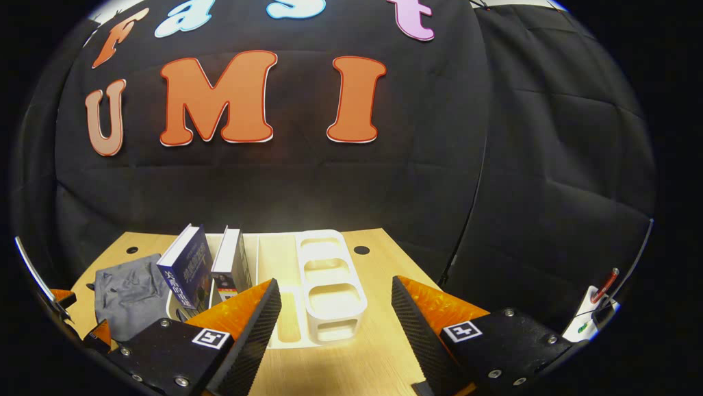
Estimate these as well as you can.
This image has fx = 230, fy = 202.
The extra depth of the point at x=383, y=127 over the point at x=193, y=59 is 292 mm.
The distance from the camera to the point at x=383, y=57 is 541 mm.
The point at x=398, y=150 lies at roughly 712 mm from the camera.
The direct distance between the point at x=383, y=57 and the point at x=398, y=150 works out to 355 mm.
